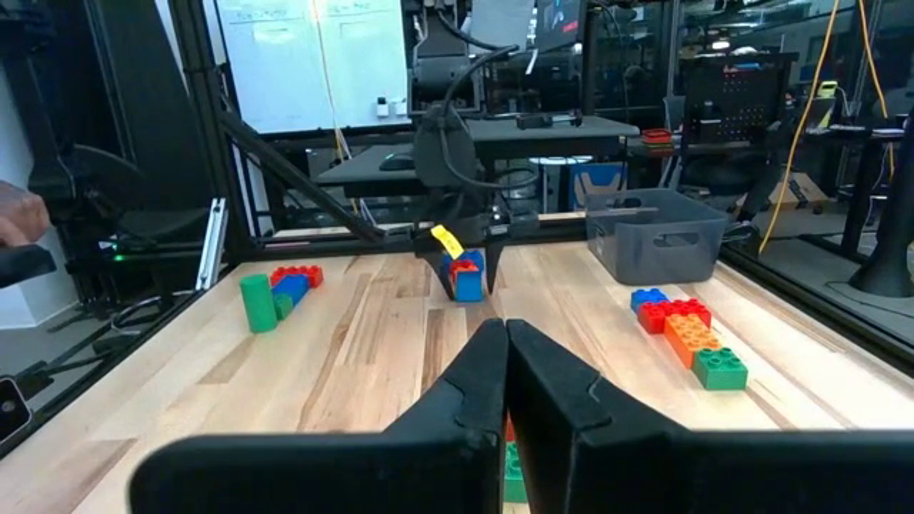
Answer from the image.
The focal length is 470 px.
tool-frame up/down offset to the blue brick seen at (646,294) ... 16.3 centimeters down.
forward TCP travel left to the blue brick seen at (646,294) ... 37.5 centimeters.
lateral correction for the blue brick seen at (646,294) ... Right.
